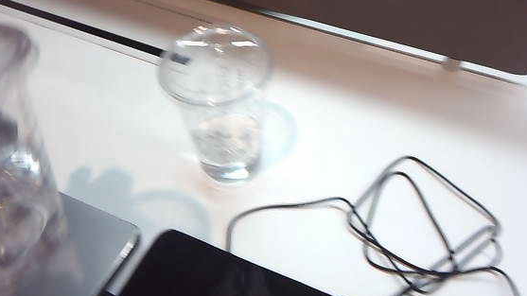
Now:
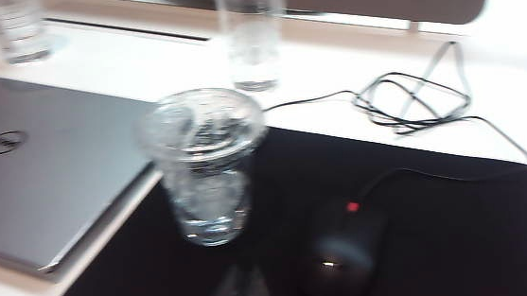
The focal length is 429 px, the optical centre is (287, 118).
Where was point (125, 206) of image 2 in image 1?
out of view
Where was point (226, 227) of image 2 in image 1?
out of view
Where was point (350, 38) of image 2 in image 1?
[367, 74]
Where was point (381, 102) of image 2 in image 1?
[387, 215]
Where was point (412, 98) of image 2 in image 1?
[427, 216]
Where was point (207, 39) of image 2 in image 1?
[188, 59]
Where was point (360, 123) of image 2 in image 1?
[351, 259]
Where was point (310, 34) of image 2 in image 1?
[318, 62]
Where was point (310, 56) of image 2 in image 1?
[311, 108]
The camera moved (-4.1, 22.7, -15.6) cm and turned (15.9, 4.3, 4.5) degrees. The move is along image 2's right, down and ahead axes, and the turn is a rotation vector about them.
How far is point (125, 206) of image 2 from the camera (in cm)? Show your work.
Match in image 1: out of view, so can't triangulate
Depth: about 39.9 cm
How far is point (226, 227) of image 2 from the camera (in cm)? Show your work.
Match in image 1: out of view, so can't triangulate
Depth: about 34.9 cm
